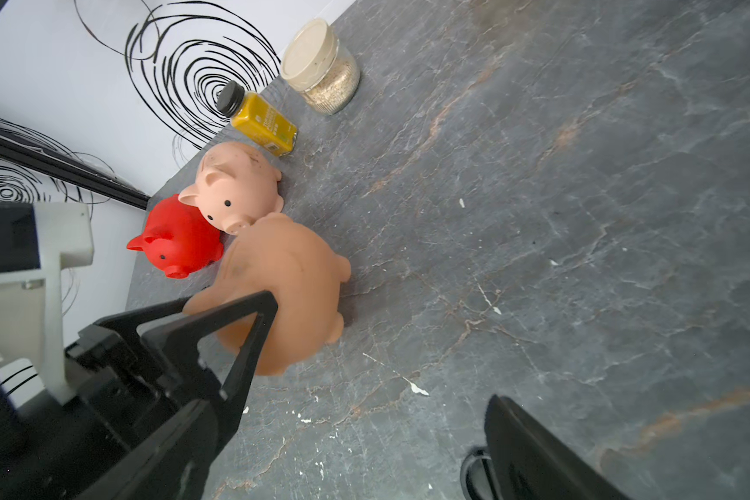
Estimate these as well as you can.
Input: I need to know whether the round black plug at <476, 472> is less than 0.3 meters from the hand's fingertips.
Output: Yep
